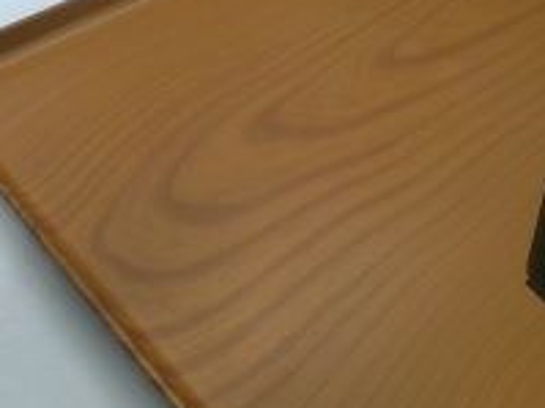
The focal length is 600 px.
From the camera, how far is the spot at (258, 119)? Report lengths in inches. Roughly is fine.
9
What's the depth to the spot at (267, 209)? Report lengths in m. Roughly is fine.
0.21
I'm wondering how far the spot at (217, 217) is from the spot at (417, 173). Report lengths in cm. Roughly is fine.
8
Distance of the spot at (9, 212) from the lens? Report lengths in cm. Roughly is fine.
21
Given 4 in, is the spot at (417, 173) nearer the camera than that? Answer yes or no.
No.
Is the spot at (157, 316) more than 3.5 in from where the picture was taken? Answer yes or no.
Yes.
